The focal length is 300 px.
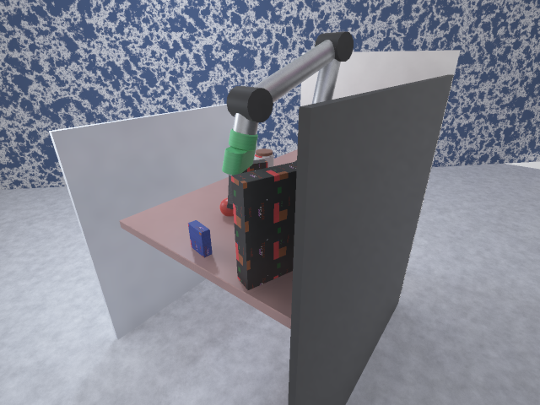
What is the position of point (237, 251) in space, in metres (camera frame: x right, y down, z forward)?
(-0.075, 0.112, 0.690)

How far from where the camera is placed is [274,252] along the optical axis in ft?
2.288

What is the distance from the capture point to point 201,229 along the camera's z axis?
789 millimetres

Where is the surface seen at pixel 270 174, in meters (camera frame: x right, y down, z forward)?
(0.001, -0.059, 0.622)

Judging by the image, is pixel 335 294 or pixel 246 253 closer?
pixel 246 253

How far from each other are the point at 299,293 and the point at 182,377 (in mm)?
1119

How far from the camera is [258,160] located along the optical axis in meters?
1.000

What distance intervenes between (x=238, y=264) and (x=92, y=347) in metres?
1.292

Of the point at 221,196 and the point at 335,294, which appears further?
the point at 221,196

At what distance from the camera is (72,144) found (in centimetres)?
114.7

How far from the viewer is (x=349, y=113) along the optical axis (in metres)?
0.516

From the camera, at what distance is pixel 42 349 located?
1.497m

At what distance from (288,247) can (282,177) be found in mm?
185

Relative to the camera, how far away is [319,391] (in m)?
0.852

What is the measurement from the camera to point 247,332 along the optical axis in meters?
1.590

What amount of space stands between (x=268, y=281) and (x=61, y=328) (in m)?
1.520

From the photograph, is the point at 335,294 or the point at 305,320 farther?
the point at 335,294

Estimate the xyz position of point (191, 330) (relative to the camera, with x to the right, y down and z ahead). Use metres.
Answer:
(-0.419, 0.687, 1.601)

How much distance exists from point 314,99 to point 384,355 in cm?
126.5

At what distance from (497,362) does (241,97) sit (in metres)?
1.698

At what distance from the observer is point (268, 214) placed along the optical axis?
25.35 inches

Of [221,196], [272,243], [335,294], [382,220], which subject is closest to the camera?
[272,243]

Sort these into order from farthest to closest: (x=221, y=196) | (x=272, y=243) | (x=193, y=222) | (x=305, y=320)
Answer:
(x=221, y=196) > (x=193, y=222) > (x=272, y=243) > (x=305, y=320)
